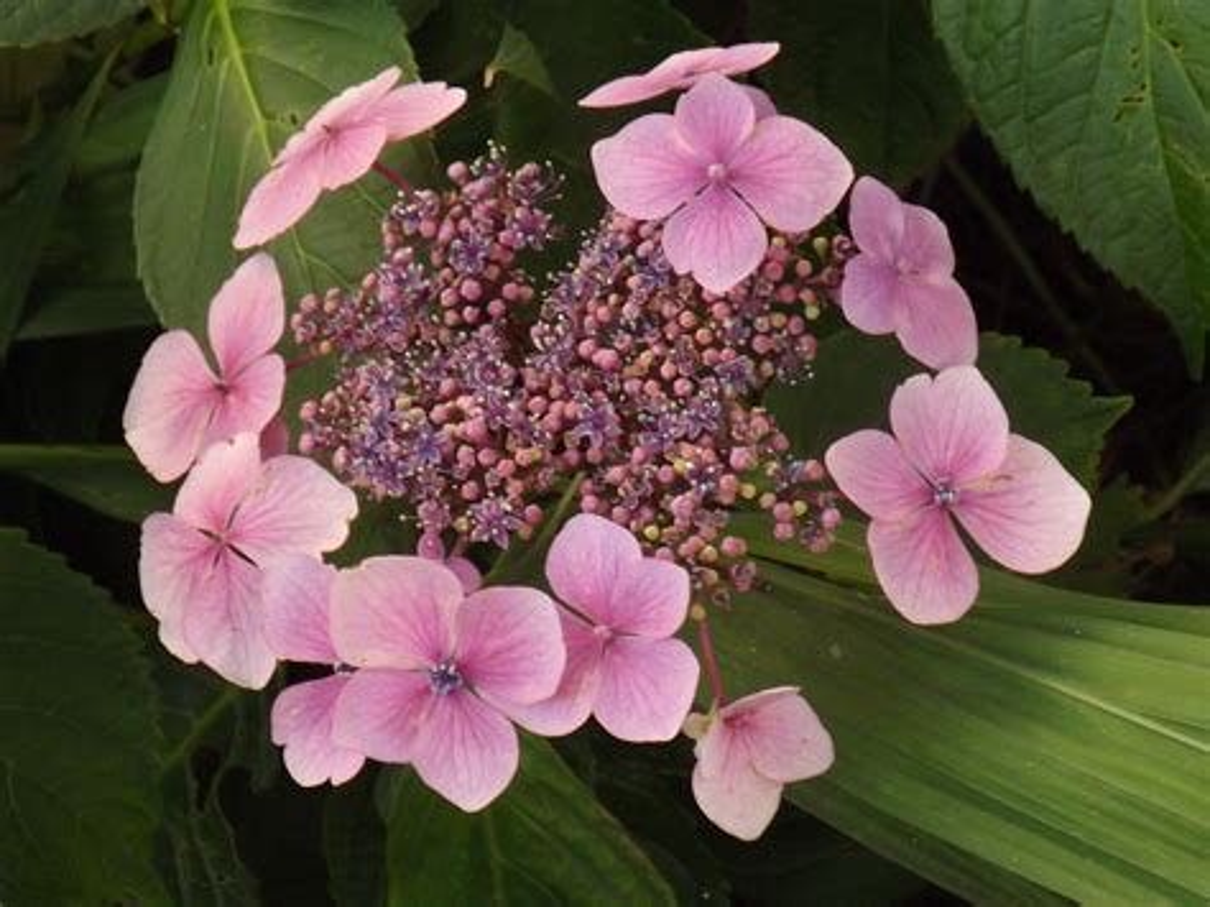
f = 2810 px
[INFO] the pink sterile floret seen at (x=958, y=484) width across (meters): 0.028
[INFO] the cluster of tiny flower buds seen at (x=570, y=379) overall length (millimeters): 67
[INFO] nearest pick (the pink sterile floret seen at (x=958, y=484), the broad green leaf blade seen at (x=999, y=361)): pink sterile floret
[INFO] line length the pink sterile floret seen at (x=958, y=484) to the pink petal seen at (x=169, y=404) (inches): 4.2
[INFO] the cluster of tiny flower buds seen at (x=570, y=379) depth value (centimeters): 34.2
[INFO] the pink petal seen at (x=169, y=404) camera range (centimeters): 37.1
